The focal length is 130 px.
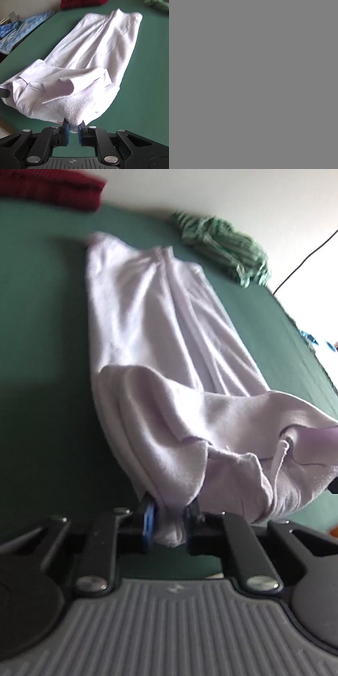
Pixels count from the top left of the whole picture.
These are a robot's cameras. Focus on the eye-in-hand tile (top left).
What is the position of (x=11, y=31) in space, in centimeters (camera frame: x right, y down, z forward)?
(-52.9, -40.2, 79.6)

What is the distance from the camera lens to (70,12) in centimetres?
61.7

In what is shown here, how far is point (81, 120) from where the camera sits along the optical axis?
0.407 ft

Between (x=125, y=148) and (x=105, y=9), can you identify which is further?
(x=105, y=9)

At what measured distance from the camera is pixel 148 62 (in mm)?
263

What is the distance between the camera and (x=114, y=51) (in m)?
0.303

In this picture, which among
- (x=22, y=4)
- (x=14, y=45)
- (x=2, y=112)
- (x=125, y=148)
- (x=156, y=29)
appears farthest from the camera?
(x=22, y=4)

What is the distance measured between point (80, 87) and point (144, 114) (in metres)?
0.124

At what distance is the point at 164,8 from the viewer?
0.395 m

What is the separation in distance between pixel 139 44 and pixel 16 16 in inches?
35.80

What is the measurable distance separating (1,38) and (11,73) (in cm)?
61.5

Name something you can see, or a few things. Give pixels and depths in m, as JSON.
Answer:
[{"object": "blue patterned cloth", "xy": [19, 28], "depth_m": 0.769}]

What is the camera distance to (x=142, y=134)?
0.175 m

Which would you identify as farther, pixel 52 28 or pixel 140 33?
pixel 52 28

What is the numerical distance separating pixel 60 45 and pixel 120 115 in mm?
269

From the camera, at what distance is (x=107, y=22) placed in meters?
0.399

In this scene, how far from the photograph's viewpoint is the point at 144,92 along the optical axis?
221 mm

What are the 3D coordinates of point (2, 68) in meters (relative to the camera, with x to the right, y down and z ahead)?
(-0.314, -0.065, 0.432)
